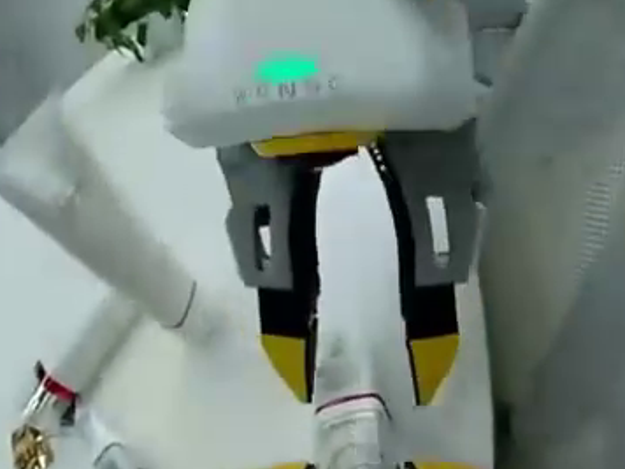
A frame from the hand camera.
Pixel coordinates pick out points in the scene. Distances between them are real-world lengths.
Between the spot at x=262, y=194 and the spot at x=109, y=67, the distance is 128.7 cm.
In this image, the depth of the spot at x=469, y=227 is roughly 12.7 cm.
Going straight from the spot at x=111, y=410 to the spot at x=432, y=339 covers 24.6 cm.
